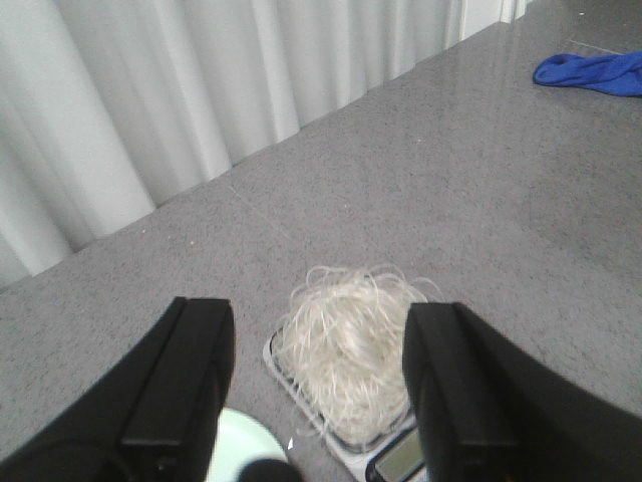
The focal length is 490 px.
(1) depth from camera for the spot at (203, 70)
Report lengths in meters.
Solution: 0.658
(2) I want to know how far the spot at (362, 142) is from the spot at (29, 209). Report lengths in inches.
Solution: 18.3
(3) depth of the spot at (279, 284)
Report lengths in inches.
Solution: 22.8
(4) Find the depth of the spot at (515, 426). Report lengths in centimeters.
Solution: 7.9
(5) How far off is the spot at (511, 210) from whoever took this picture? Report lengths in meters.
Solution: 0.627
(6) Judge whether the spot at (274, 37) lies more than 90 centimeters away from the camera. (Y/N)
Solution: N
